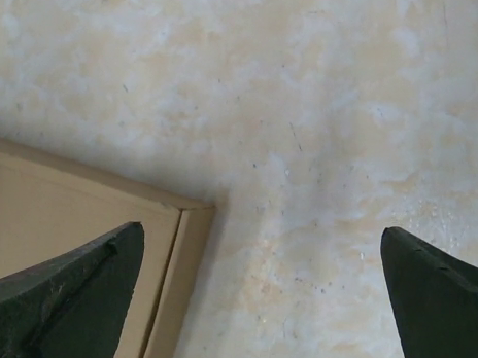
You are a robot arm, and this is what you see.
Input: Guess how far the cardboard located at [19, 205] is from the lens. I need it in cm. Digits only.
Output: 28.2
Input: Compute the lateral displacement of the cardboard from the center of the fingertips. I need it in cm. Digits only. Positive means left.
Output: 17.1
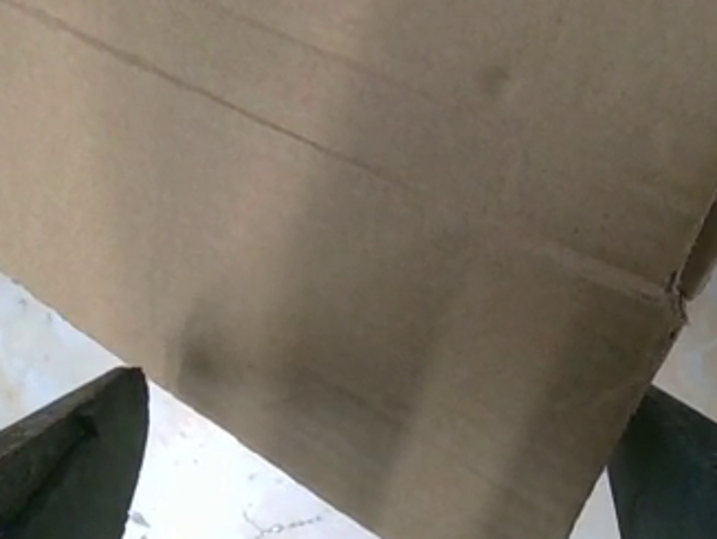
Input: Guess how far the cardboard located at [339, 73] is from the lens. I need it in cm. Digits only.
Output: 12.4
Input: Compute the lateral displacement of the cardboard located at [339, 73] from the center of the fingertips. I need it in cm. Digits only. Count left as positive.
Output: 0.3
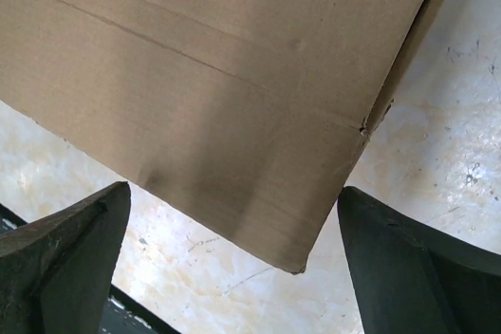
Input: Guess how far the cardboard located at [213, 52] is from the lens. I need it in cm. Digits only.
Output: 13.3
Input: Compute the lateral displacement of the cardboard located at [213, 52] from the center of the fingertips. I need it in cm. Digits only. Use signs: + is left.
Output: 0.6
